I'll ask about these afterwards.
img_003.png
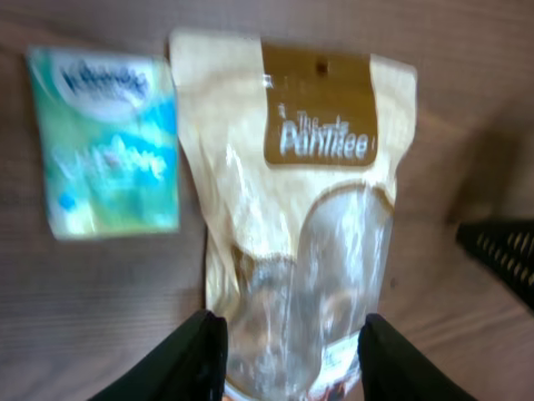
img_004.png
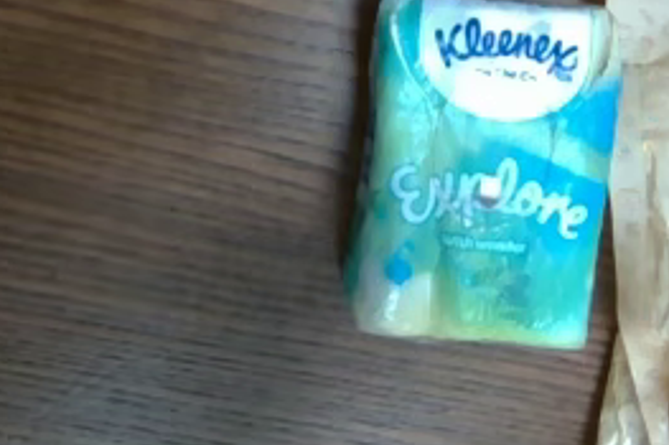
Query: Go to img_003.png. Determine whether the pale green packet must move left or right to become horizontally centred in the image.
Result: right
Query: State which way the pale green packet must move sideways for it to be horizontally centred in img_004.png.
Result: left
